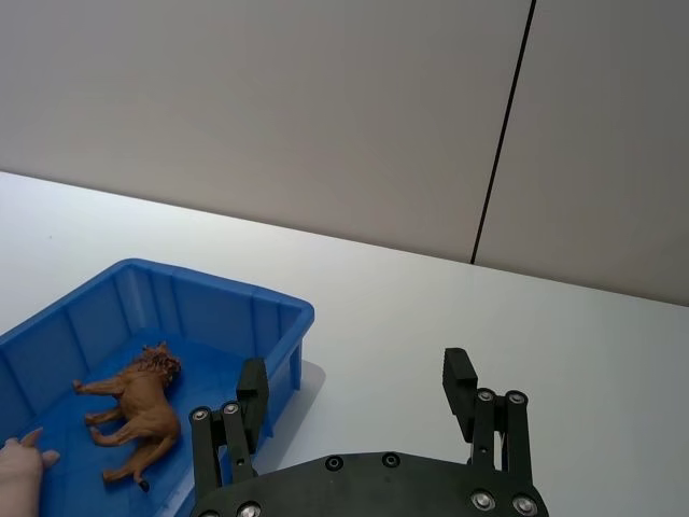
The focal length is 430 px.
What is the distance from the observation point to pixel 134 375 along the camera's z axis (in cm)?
30.0

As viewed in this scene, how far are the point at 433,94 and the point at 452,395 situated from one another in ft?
1.214

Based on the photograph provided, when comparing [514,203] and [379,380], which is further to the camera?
[514,203]

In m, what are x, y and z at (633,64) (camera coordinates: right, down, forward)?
(0.263, -0.177, 0.380)

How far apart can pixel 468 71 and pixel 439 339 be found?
270 mm

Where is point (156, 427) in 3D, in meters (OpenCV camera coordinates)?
(-0.122, 0.111, 0.277)

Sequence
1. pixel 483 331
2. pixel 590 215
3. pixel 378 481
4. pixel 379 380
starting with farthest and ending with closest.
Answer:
pixel 590 215 > pixel 483 331 > pixel 379 380 > pixel 378 481

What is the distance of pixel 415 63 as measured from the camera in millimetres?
439

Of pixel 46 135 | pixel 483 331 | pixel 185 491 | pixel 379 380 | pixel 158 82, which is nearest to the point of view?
pixel 185 491

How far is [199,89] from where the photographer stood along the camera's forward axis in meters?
0.528

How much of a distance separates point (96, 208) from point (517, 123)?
21.64 inches

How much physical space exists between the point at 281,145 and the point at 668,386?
46.7 cm

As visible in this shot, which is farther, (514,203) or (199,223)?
(199,223)

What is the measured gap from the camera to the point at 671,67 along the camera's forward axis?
373 mm

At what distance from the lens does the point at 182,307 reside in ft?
1.174

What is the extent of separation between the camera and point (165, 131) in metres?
0.570

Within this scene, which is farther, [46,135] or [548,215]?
[46,135]

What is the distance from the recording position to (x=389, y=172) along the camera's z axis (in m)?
0.503

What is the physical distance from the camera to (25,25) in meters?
0.552

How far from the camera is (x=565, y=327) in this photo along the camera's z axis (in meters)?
0.420

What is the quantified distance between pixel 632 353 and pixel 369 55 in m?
0.394

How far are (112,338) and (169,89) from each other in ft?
1.114

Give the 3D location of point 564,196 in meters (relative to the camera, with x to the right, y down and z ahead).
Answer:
(0.238, -0.067, 0.453)
